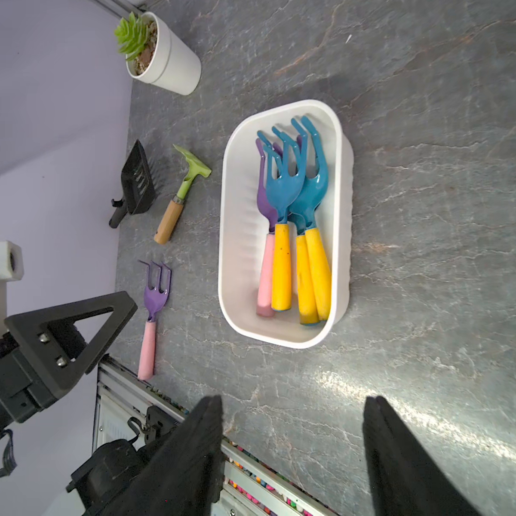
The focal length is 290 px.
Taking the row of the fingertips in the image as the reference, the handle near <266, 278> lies above it.
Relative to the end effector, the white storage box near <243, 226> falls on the left.
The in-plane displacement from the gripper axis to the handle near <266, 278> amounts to 3 cm left and 11 cm down.
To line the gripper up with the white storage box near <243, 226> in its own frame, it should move 6 cm left and 6 cm down.
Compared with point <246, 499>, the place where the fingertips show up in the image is higher.
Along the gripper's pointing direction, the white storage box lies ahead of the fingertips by 30 cm.
